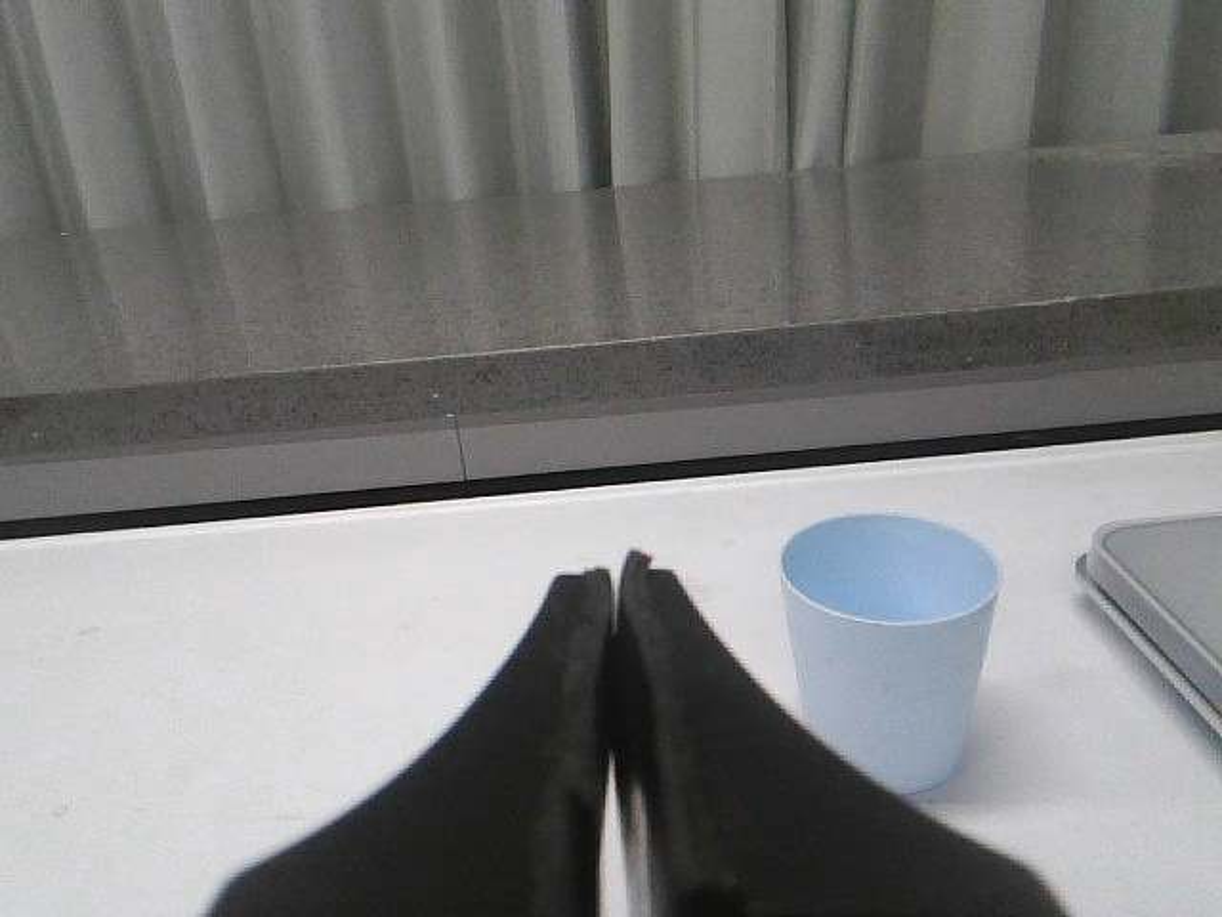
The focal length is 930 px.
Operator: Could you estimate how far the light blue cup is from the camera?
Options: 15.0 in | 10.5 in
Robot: 15.0 in
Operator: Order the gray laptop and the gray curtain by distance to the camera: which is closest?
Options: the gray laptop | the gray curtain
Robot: the gray laptop
